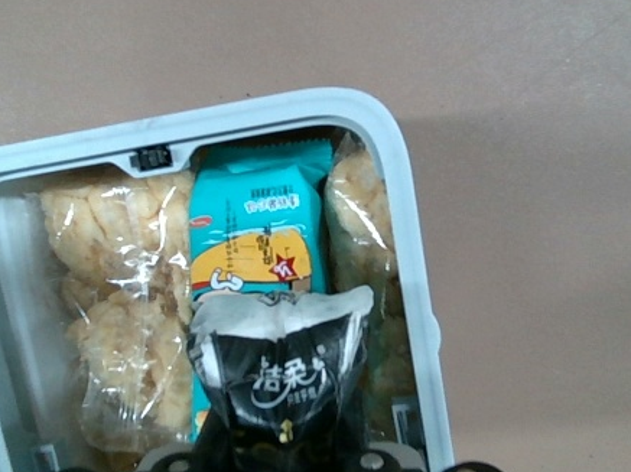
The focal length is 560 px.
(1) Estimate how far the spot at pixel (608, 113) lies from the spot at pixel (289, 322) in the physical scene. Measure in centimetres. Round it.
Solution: about 21 centimetres
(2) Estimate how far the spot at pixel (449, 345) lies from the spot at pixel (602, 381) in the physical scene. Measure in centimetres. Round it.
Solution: about 8 centimetres
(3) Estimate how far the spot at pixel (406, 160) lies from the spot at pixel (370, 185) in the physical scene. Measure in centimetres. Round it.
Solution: about 3 centimetres
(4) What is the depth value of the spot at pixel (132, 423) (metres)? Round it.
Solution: about 0.20 metres
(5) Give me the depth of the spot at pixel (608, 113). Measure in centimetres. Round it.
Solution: about 26 centimetres
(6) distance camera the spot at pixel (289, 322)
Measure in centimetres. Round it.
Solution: about 13 centimetres
